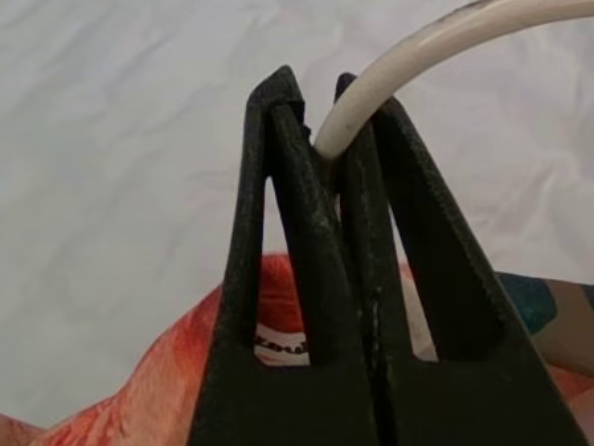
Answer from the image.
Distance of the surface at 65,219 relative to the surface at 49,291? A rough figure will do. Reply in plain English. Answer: Roughly 2 inches in a straight line.
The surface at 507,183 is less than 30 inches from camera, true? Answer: yes
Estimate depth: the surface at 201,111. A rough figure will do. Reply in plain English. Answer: The depth is 24 inches.
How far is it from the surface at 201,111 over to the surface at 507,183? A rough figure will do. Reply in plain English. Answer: It comes to 8 inches.
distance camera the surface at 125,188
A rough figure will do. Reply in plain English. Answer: That's 23 inches.
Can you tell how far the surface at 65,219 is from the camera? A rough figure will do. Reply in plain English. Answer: Estimated at 23 inches.
